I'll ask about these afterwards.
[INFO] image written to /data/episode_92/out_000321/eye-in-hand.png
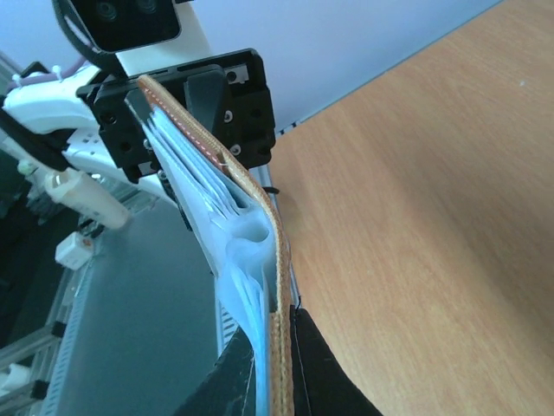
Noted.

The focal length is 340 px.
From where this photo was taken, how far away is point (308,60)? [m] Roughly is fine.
0.68m

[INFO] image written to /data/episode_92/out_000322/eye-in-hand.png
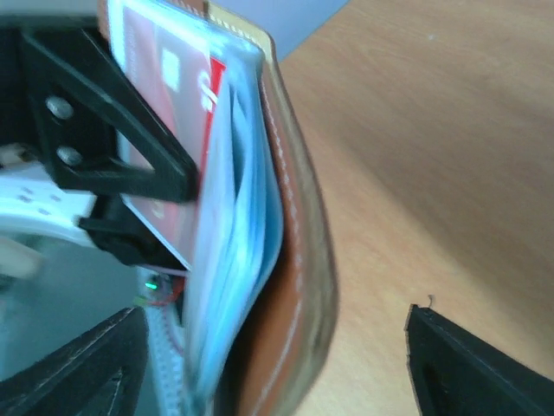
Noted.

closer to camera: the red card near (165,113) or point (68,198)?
The red card near (165,113)

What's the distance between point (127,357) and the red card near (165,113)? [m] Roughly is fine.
0.07m

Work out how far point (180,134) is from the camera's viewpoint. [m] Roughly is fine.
0.11m

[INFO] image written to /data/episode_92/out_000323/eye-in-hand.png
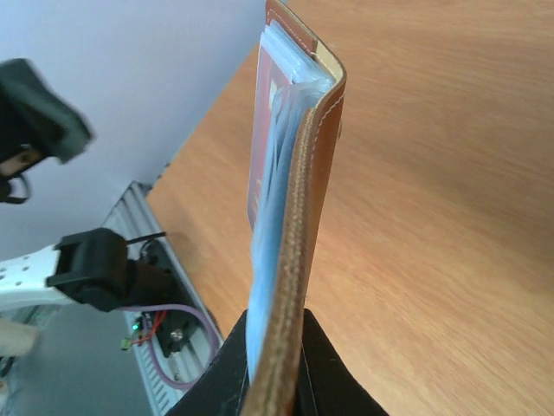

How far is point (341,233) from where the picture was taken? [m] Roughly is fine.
0.36m

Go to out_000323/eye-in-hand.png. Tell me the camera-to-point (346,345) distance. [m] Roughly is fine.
0.31m

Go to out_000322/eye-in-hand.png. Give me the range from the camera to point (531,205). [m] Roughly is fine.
0.29m

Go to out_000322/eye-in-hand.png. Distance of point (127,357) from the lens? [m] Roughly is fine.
0.08m

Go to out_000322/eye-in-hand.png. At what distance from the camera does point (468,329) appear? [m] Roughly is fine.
0.27m

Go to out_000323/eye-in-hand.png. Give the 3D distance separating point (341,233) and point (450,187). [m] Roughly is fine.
0.11m

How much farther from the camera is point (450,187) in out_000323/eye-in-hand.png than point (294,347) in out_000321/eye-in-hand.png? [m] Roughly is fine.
0.24m

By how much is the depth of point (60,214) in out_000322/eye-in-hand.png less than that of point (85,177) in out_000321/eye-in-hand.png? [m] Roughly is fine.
0.36m

